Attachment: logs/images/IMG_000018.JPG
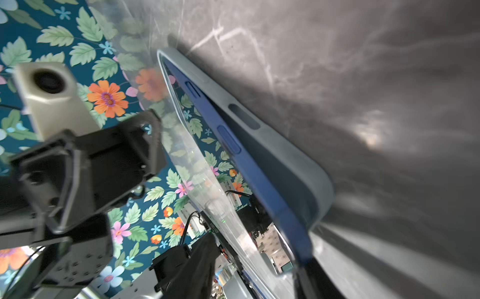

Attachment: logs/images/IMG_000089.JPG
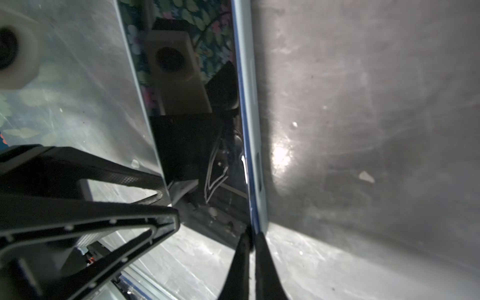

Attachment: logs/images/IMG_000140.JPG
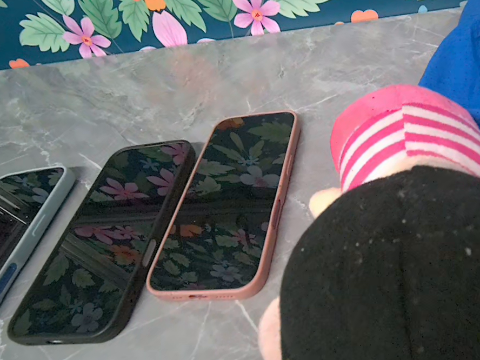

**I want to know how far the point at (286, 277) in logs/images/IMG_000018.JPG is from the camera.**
7.4 cm

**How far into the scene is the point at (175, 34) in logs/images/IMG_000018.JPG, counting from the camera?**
11.3 cm

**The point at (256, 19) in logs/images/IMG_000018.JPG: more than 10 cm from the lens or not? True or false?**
False

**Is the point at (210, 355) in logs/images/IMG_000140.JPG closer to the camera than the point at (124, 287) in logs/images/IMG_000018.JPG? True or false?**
True

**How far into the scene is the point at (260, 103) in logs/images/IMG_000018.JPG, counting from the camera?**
8.0 cm

